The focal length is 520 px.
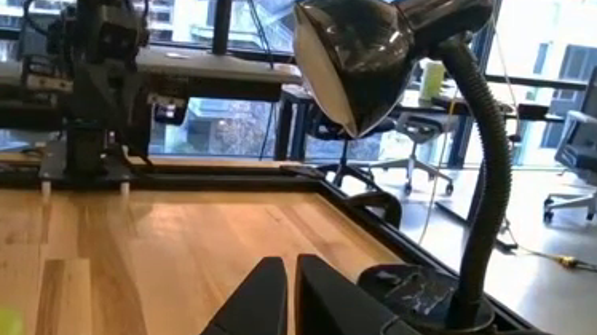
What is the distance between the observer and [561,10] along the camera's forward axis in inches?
167.55

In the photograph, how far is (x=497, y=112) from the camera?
433mm

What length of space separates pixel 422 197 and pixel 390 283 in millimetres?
3321

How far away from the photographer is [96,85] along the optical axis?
1.691ft

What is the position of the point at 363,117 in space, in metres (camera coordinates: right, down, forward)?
(0.051, -0.040, 0.430)

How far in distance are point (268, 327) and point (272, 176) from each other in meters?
0.797

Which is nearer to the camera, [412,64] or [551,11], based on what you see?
[412,64]

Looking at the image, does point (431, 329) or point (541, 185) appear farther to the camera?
point (541, 185)

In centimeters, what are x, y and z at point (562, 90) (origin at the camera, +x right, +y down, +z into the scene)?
(211.9, -62.1, 445.9)

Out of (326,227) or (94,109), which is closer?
(94,109)

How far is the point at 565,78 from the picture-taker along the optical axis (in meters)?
4.456

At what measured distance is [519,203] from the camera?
4166 mm

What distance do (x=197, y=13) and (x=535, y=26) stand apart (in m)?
2.696

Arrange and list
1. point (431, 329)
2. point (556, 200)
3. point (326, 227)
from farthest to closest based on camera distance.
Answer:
1. point (556, 200)
2. point (326, 227)
3. point (431, 329)

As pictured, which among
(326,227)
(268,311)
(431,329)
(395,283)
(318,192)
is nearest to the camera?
(268,311)

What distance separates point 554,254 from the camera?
3.407m

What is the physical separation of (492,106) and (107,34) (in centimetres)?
38.6

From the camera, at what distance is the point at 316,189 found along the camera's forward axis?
2.824ft

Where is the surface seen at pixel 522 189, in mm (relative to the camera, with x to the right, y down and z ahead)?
(1784, 180, 4365)

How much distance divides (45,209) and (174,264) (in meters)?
0.214

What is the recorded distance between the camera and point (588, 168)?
141.01 inches

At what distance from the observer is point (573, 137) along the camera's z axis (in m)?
3.877

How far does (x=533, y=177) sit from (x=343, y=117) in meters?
4.531
